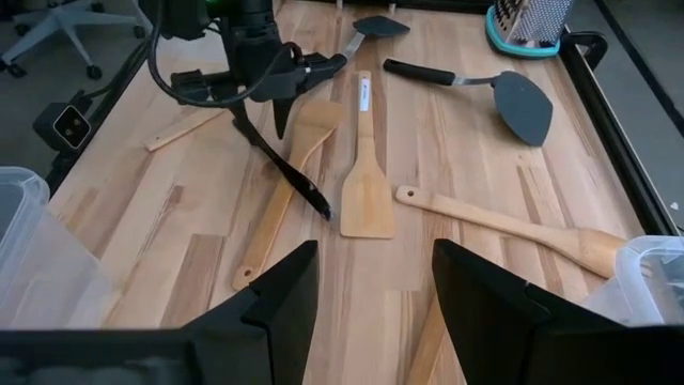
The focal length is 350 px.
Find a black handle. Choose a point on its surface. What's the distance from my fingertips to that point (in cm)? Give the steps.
Where the fingertips would meet: at (381, 251), depth: about 10.9 cm
Black handle: at (438, 76), depth: about 55.2 cm
Ahead = object depth - fingertip depth = 55.2 - 10.9 = 44.3 cm
Right of the fingertips: about 13.4 cm
Down from the fingertips: about -20.4 cm
Total distance = sqrt(ahead^2 + right^2 + down^2) = sqrt(44.3^2 + 13.4^2 + (-20.4)^2) = 50.6 cm
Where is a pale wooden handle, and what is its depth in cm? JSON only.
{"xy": [433, 332], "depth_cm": 34.0}
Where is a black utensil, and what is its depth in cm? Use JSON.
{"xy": [521, 101], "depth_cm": 51.9}
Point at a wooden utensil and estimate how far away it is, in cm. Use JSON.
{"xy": [367, 215], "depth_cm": 41.8}
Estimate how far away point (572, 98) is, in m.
0.565
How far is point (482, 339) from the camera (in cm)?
7.6
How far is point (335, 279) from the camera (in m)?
0.373
